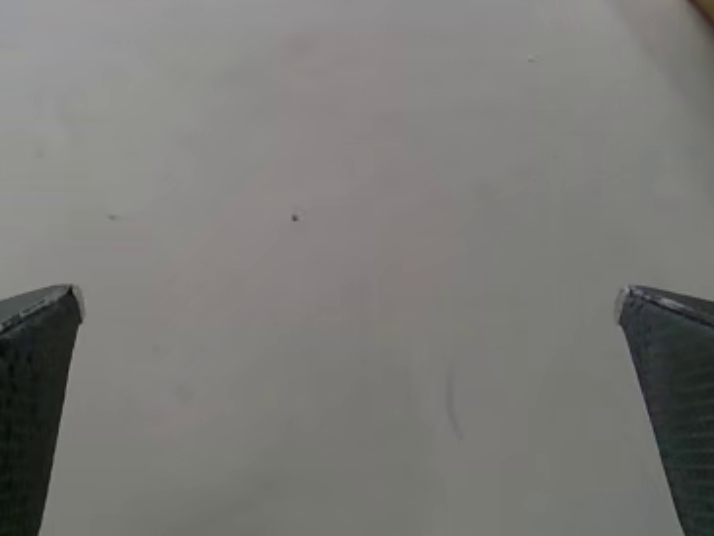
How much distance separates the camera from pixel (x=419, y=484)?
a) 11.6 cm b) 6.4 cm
a
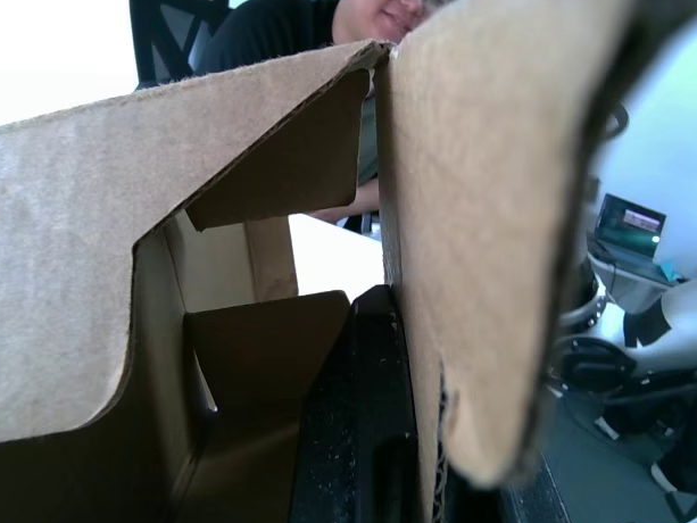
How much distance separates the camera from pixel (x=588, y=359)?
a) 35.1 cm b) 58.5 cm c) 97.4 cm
a
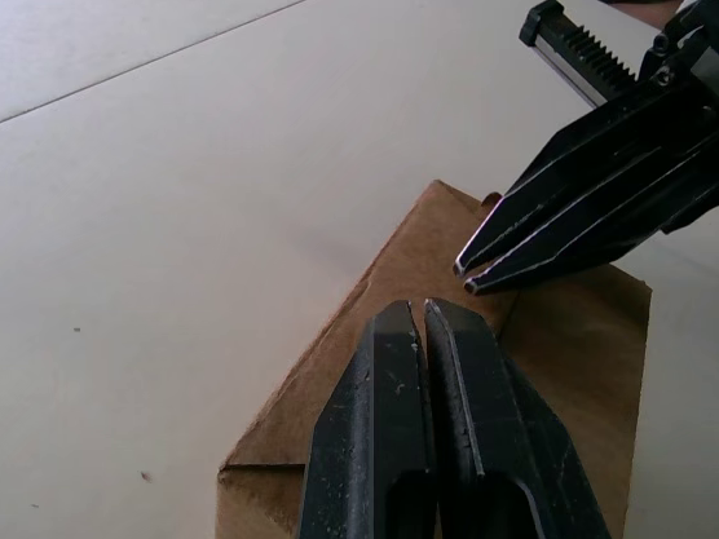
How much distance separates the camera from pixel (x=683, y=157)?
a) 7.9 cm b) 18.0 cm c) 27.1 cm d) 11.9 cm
d
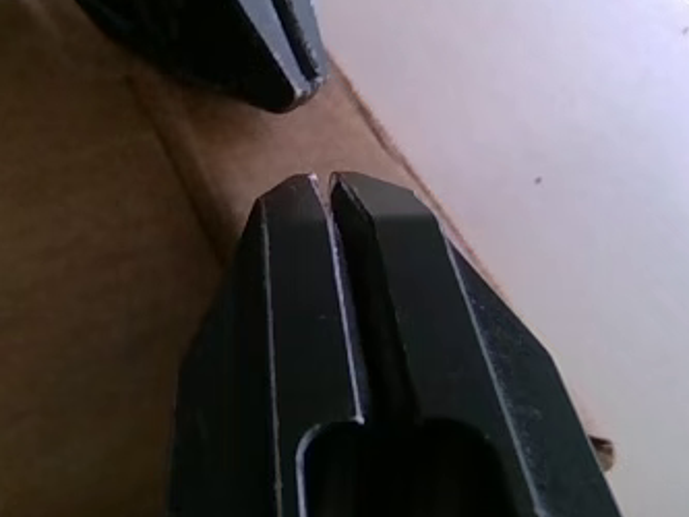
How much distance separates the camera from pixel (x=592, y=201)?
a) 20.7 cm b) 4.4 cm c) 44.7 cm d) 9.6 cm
a
